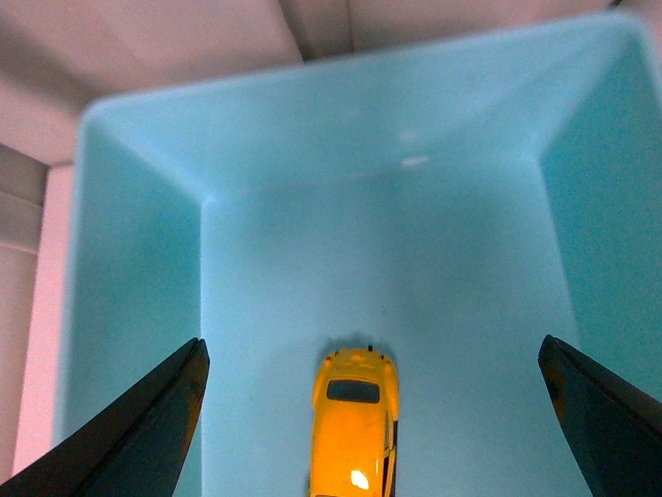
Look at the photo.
Is the turquoise bin seen at <445, 204> sitting left or right of the fingertips? Tell me briefly. For the turquoise bin seen at <445, 204>, it's right.
fingertips to the turquoise bin seen at <445, 204>, forward component along the gripper's pointing direction only? Roughly is fine. Tell me briefly. 16 cm in the pointing direction.
